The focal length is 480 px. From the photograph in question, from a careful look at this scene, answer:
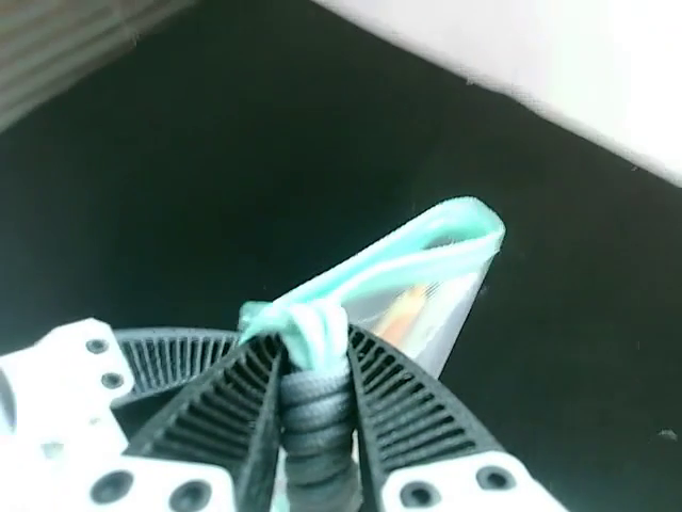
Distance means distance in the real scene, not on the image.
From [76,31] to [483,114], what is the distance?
54.0 centimetres

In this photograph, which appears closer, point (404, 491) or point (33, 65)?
point (404, 491)

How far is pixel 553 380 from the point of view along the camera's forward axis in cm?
36.7

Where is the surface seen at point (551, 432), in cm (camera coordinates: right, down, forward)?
(14.2, 12.7, 34.7)

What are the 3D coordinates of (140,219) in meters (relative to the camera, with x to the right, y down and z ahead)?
(-0.214, -0.037, 0.482)

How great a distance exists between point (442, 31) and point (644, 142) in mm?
239

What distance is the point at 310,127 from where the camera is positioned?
0.538 m

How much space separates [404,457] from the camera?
0.083 metres

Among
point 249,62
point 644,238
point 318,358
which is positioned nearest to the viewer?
point 318,358

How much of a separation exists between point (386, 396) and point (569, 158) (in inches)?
18.30

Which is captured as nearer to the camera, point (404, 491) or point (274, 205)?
point (404, 491)

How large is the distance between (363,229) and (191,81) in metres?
0.316

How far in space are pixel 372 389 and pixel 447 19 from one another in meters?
0.515

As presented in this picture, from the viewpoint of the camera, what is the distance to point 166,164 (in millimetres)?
521

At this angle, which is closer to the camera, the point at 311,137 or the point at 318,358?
the point at 318,358

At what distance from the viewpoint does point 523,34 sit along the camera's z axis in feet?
1.542

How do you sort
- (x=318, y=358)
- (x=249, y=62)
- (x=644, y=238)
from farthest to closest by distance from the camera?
(x=249, y=62) → (x=644, y=238) → (x=318, y=358)

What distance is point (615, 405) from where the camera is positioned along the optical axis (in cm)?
35.4

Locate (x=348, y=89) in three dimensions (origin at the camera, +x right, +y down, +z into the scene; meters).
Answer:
(-0.006, -0.198, 0.569)

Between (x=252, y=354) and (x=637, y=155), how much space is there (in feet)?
1.598

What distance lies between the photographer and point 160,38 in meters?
0.651

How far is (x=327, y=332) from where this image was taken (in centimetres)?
11.2

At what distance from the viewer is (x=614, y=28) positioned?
41.0cm
